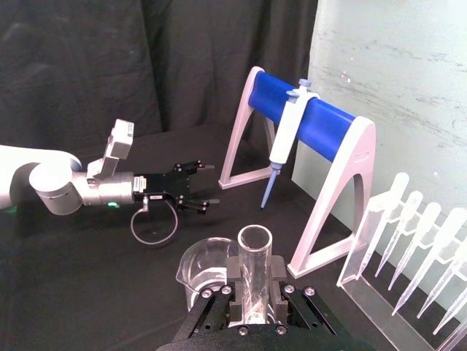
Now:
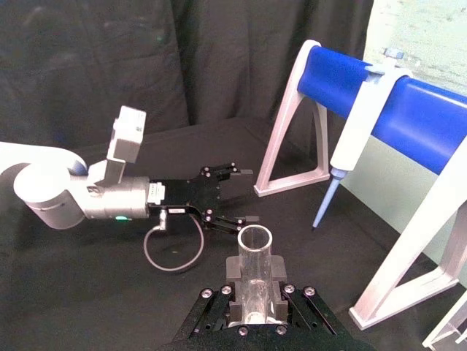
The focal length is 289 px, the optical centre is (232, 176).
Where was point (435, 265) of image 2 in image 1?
[350, 231]
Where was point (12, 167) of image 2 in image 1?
[23, 166]
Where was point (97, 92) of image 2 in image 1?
[80, 103]
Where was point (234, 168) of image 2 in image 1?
[200, 164]
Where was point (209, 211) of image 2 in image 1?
[181, 196]
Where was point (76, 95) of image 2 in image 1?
[62, 106]
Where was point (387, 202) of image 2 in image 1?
hidden
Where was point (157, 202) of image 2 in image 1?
[141, 191]
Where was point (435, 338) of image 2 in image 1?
[343, 279]
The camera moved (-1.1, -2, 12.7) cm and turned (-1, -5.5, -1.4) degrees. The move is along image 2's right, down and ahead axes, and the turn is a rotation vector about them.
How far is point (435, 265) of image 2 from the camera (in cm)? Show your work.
Match in image 1: (350, 231)
Lens distortion: small
With the camera's turn undone = (350, 231) rotated by (1, 5.5, 1.4) degrees = (382, 231)
Disparity in x = 382 - 435 = -53 px
Pixels from centre = 382 - 232 = 150 px
Depth = (focal length * move right - pixels from centre * move ahead) / disparity = (289 * (-1.1) - 150 * 12.7) / (-53) = (-317.9 - 1905) / (-53) = -2222.9 / (-53) = 41.9 cm
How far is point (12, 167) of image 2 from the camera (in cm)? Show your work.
Match in image 1: (23, 166)
Lens distortion: small
With the camera's turn undone = (23, 166) rotated by (1, 5.5, 1.4) degrees = (63, 157)
Disparity in x = 63 - 12 = 51 px
Pixels from centre = 63 - 232 = -169 px
Depth = (focal length * move right - pixels from centre * move ahead) / disparity = (289 * (-1.1) - (-169) * 12.7) / 51 = (-317.9 - (-2146.3)) / 51 = 1828.4 / 51 = 35.9 cm
